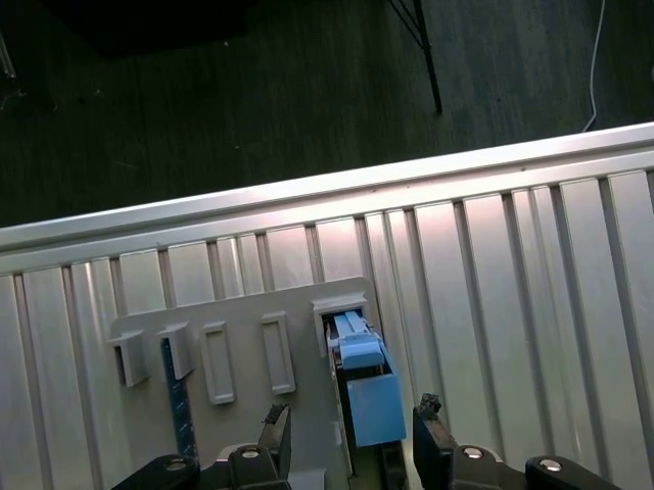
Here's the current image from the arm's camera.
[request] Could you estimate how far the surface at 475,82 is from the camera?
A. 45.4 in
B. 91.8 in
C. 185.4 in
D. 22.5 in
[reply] A.
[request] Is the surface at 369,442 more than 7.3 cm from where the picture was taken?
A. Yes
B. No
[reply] A.
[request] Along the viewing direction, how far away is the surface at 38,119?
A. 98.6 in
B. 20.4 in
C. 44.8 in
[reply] C.
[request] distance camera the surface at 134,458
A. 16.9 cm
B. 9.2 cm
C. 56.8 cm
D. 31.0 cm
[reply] D.
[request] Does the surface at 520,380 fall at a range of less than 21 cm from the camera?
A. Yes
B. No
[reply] B.
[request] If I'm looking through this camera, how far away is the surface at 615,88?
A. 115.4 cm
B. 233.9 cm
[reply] A.
